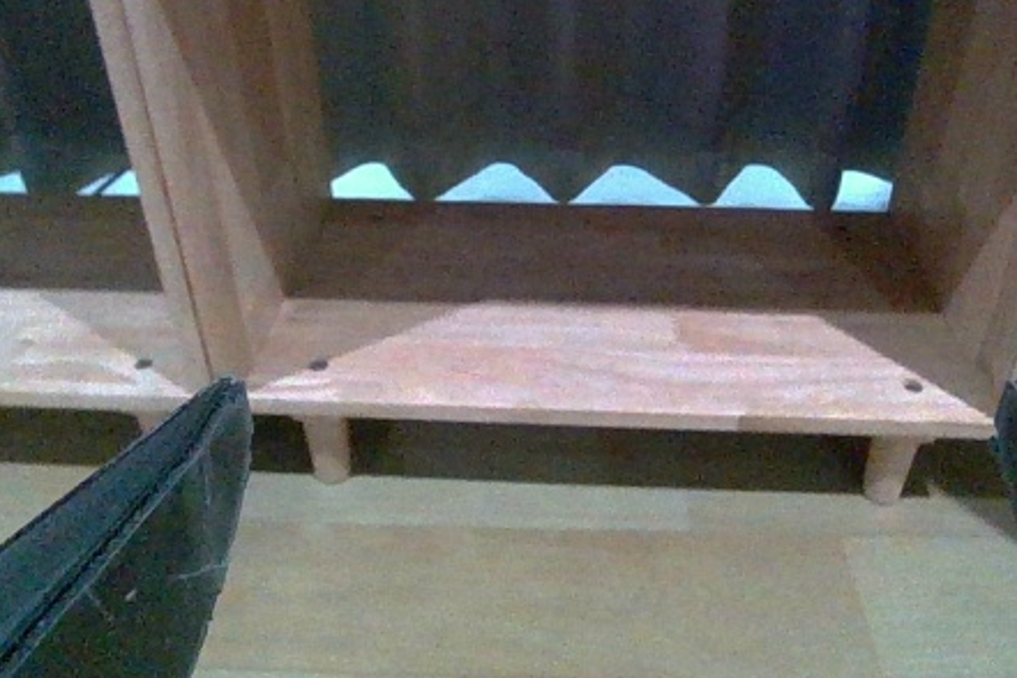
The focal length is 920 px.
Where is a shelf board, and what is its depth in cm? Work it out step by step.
Position in the image: (584, 317)
Endpoints: (284, 305), (946, 328)
Size in the image = sqrt((946 - 284)^2 + (328 - 305)^2) = 662 px
Real size: about 53.5 cm
Depth = focal length * real size / size in the image = 920 * 53.5 / 662 = 74.4 cm
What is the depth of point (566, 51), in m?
0.841
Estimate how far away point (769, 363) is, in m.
0.706
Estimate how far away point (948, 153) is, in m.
0.725
